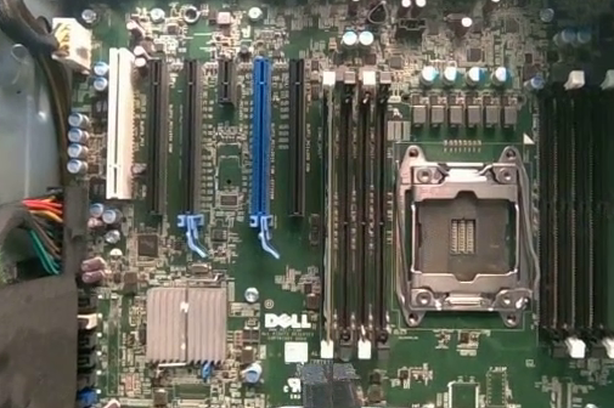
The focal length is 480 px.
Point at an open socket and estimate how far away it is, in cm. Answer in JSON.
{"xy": [460, 234], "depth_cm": 27.5}
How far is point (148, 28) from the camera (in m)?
0.286
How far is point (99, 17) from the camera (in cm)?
28.6
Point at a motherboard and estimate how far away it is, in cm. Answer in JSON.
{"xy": [220, 385], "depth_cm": 27.8}
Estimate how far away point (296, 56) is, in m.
0.282
